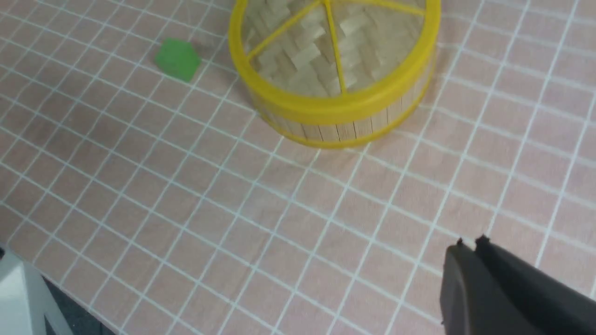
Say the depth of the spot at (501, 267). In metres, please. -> 0.096 metres
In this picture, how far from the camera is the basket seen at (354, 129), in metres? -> 0.447 metres
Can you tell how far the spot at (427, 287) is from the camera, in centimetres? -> 40.9 centimetres
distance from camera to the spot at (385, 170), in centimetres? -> 46.6 centimetres
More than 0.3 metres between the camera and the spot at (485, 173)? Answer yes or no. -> yes
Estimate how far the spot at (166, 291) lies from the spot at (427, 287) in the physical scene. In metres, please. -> 0.274 metres
